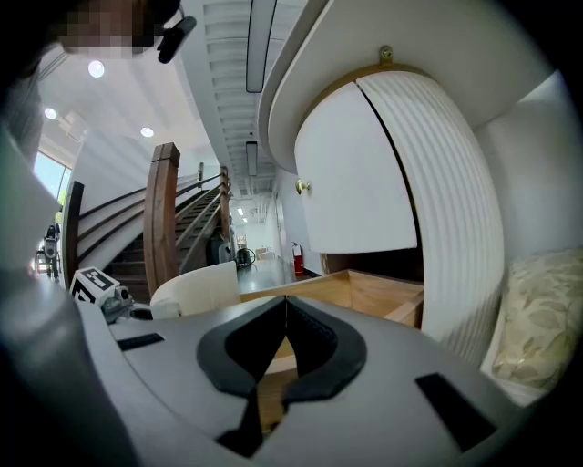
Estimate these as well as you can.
depth from camera for point column 255, row 186
The estimated depth of point column 255, row 186 from the camera is 382 centimeters.
Of the two, point column 293, row 291 and point column 222, row 187, which is closest to the camera?
Comparing point column 293, row 291 with point column 222, row 187, the nearer to the camera is point column 293, row 291.
Which is nearer in depth, point column 249, row 132 or point column 322, row 174?
When point column 249, row 132 and point column 322, row 174 are compared by distance to the camera, the closer is point column 322, row 174.
Compute the norm of the vector from point column 322, row 174 to point column 249, row 132.
Point column 322, row 174 and point column 249, row 132 sit about 289 centimeters from each other.
depth of point column 263, row 173
The z-distance from the camera to point column 263, row 173 is 356 centimeters.
How far away does point column 361, row 325 sit from the point where this was shot?
Point column 361, row 325 lies at roughly 6 centimeters from the camera.
What's the straight distance from point column 361, row 325 over to point column 263, row 173?
The 3D distance between point column 361, row 325 and point column 263, row 173 comes to 391 centimeters.
